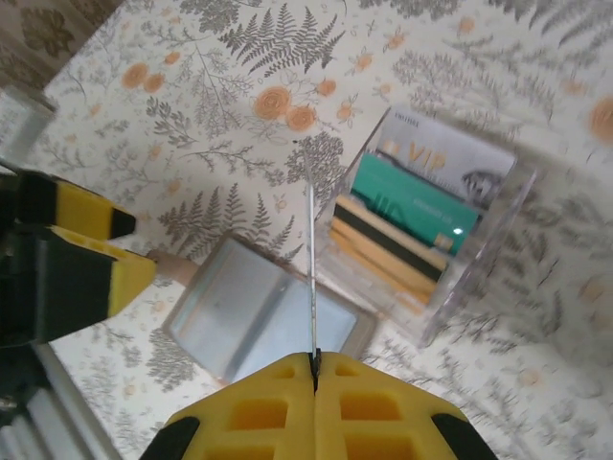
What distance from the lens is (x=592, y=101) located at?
0.902ft

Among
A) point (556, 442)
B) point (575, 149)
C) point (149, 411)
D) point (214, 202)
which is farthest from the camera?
point (214, 202)

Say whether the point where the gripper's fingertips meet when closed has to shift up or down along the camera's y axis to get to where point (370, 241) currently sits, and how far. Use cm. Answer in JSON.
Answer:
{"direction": "up", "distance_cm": 2.8}

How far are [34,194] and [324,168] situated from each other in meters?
0.221

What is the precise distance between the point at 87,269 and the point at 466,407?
0.777ft

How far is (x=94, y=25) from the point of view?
0.587 m

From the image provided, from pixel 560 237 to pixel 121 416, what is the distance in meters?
0.363

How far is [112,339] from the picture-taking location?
33.7 centimetres

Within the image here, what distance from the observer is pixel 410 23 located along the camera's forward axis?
356 mm

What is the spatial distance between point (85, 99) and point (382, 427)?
56.3 centimetres

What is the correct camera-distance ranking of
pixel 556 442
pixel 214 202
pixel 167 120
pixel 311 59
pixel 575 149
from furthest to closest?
pixel 167 120
pixel 311 59
pixel 214 202
pixel 575 149
pixel 556 442

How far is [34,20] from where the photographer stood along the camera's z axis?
531mm

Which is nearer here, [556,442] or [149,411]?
[556,442]

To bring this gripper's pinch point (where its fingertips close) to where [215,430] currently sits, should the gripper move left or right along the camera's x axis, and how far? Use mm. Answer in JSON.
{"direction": "left", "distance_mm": 16}

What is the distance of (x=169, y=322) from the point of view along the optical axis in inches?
12.71

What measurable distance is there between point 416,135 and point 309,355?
193mm

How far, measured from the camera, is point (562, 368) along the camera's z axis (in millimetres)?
224

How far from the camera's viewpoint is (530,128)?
283mm

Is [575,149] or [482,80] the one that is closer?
[575,149]

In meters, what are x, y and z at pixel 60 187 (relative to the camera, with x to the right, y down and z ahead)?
(-0.183, -0.031, 0.273)

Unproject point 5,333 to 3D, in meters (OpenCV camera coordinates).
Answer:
(-0.156, 0.053, 0.190)

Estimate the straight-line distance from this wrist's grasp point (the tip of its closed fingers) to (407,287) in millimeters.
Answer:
167

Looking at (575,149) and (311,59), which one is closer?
(575,149)

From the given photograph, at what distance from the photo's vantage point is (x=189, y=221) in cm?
35.7

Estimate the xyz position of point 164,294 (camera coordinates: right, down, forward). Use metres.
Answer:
(-0.131, 0.059, 0.336)

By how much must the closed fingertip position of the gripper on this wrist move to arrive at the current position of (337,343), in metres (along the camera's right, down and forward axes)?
(0.019, 0.045, 0.171)

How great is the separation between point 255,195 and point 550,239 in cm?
23.5
